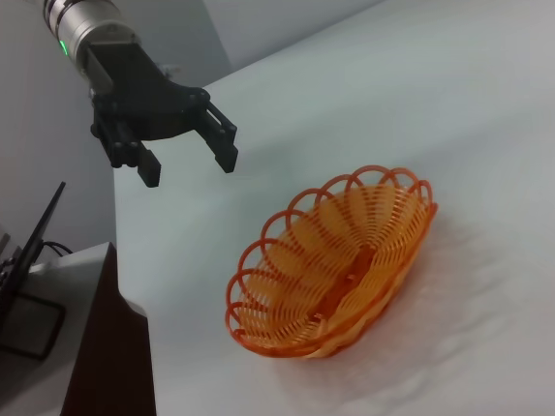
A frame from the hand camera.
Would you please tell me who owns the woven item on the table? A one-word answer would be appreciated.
Unknown
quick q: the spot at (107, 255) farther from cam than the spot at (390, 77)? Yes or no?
yes
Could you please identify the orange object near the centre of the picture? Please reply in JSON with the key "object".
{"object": "basket"}
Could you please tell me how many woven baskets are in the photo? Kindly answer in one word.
One
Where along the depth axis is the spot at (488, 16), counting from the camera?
0.672m
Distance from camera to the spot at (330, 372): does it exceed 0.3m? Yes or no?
yes
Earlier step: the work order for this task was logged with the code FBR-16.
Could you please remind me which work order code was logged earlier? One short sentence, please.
The work order code logged earlier was FBR-16.
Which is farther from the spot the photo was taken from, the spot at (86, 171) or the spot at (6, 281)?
the spot at (86, 171)
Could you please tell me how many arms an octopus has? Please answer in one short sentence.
An octopus has eight arms.
